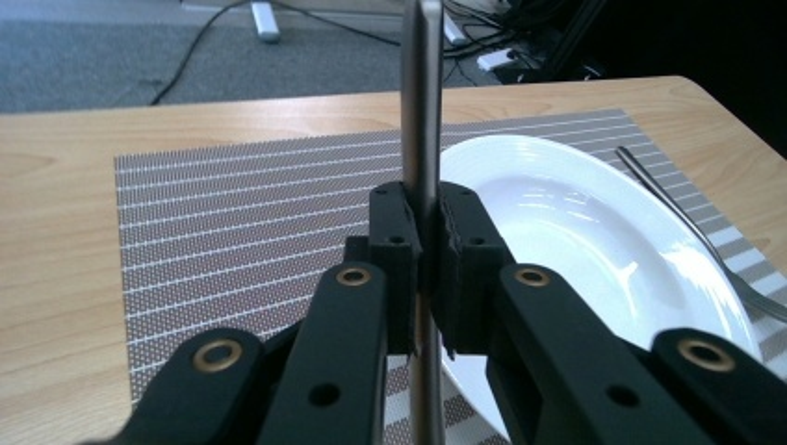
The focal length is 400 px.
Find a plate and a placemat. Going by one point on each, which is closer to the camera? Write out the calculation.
Plate: at (574, 230), depth: about 27.4 cm
Placemat: at (242, 214), depth: about 23.1 cm
Depths: 23.1 < 27.4
Closer: placemat
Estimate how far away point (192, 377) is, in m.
0.055
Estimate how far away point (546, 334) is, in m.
0.060
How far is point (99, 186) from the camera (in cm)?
22.0
